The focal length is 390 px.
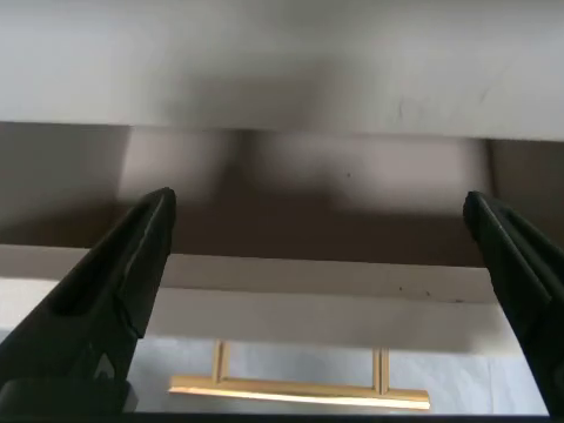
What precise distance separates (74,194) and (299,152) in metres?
0.169

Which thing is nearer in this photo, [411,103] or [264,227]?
[411,103]

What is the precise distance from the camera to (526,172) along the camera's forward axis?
0.795 ft

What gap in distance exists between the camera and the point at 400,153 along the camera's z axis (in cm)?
31.0

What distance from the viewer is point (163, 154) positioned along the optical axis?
33.3 cm

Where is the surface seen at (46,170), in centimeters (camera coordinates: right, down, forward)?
(-14.9, -2.6, 24.8)

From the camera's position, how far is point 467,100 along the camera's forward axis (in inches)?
4.75

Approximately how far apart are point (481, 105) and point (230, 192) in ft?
0.741

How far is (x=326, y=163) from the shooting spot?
1.029ft

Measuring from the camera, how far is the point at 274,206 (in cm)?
31.1

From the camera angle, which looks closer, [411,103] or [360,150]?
[411,103]

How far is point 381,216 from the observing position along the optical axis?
29.8cm

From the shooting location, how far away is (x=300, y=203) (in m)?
0.309

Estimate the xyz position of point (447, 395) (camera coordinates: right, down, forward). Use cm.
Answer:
(24.4, 27.1, 55.6)

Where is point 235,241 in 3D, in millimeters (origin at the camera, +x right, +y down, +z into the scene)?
(-37, 24, 307)

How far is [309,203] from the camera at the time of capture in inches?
12.13

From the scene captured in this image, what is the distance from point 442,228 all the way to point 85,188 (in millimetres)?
266

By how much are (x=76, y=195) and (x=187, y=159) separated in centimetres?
9.2

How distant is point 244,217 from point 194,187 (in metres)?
0.051

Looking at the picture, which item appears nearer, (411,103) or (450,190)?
(411,103)

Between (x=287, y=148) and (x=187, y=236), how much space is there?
4.29 inches
